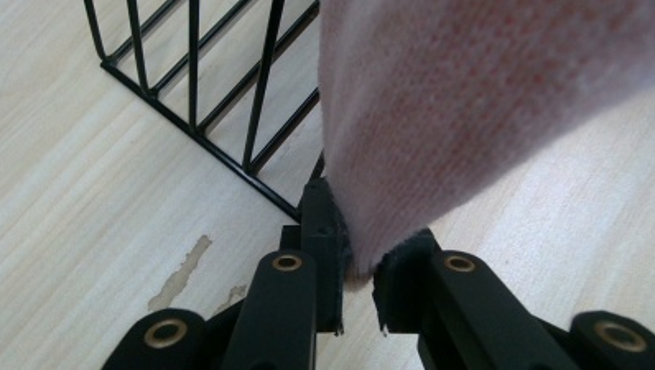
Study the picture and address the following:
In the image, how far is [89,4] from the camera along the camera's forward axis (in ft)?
0.511

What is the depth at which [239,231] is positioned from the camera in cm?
16.4

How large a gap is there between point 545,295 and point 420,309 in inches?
4.36

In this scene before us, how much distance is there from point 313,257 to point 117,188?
13.1cm

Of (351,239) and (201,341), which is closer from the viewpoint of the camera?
(201,341)

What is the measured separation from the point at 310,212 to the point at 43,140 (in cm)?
16.3

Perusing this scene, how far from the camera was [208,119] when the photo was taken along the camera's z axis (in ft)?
0.569

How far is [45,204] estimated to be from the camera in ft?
0.543

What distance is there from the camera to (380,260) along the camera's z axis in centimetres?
8.2

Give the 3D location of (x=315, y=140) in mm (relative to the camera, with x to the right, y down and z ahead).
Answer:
(-6, -22, 174)

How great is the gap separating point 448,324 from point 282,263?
34mm

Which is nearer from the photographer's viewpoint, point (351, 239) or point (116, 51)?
point (351, 239)

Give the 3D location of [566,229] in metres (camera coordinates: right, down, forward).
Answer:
(0.110, 0.020, 0.166)

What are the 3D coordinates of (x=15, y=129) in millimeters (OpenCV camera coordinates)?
(-157, -28, 175)

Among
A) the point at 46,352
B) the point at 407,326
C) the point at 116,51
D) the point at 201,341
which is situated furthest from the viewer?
the point at 116,51

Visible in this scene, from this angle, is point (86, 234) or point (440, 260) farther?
point (86, 234)

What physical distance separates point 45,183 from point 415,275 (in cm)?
18.0

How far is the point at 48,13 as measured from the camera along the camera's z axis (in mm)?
191

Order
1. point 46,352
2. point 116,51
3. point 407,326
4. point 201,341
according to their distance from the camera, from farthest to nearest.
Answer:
point 116,51
point 46,352
point 407,326
point 201,341

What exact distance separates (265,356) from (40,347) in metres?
0.161

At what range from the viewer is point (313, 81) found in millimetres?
182

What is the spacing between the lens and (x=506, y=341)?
0.052m

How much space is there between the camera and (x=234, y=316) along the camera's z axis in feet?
0.220
